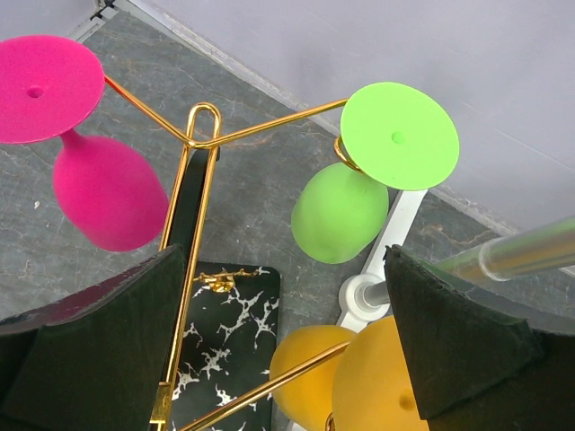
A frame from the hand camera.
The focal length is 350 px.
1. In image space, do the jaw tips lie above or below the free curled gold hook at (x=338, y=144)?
below
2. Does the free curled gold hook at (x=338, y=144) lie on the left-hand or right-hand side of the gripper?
right
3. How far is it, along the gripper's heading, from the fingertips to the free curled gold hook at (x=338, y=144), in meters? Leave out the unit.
0.081
